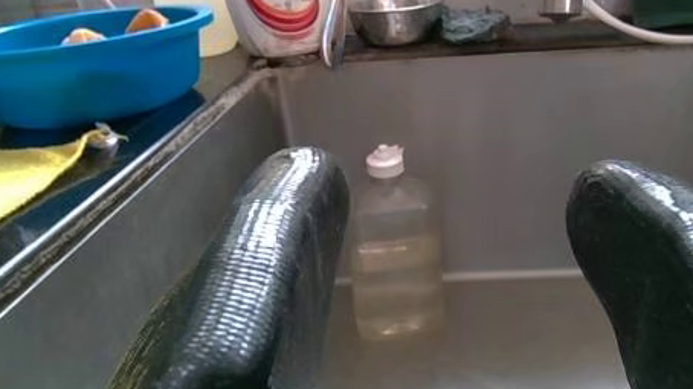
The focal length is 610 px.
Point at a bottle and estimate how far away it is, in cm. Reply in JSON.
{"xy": [396, 269], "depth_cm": 50.9}
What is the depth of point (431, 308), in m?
0.529
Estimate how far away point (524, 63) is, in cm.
51.1
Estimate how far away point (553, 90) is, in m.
0.518
